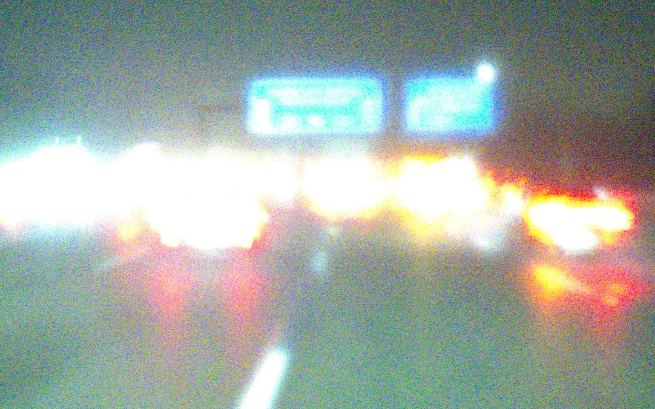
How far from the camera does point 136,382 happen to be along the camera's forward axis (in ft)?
34.8

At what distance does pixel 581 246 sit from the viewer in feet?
85.0

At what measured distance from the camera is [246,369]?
11480mm

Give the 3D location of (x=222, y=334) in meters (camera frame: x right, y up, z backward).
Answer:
(-0.99, -1.23, -13.84)

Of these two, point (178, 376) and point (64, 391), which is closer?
point (64, 391)

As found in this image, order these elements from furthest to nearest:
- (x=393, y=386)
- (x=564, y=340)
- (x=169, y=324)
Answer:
(x=169, y=324)
(x=564, y=340)
(x=393, y=386)

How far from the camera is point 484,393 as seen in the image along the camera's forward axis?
33.2 feet

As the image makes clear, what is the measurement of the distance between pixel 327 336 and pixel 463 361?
194 centimetres

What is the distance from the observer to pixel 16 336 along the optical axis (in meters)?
13.7

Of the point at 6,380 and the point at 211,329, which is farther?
the point at 211,329

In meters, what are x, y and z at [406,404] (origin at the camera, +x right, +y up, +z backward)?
(0.54, -1.34, -9.89)

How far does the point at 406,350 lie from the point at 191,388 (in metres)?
2.95

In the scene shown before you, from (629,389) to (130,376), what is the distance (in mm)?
3689

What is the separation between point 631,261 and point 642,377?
14814 mm

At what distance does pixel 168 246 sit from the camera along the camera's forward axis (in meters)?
24.3

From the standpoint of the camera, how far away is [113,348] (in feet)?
40.8

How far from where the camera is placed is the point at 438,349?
12874 mm

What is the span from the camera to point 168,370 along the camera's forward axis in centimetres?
1116

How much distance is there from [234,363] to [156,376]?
986mm

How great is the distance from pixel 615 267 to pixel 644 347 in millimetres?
12808

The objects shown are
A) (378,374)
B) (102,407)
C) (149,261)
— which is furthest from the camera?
(149,261)

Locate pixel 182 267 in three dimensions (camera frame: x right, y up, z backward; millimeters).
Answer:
(-2414, -1047, -24243)

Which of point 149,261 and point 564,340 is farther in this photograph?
point 149,261
